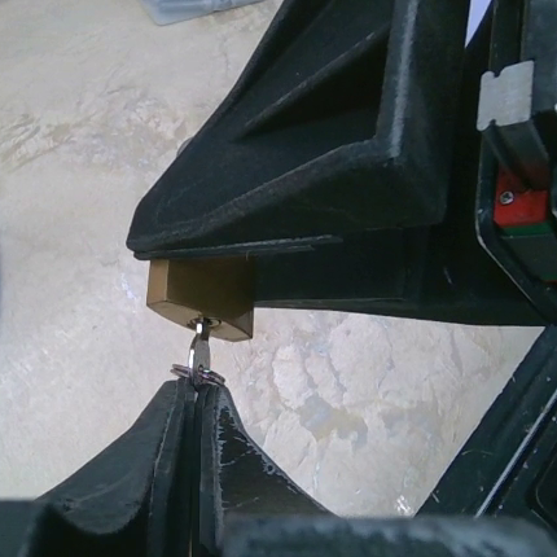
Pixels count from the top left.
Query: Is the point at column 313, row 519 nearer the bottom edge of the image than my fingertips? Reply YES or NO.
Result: YES.
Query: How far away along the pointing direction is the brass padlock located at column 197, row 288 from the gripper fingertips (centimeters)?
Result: 1.7 cm more.
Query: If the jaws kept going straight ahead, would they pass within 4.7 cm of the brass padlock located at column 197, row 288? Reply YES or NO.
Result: YES.
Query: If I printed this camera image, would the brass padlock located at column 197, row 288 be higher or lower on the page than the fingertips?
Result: The brass padlock located at column 197, row 288 is higher in the camera image.
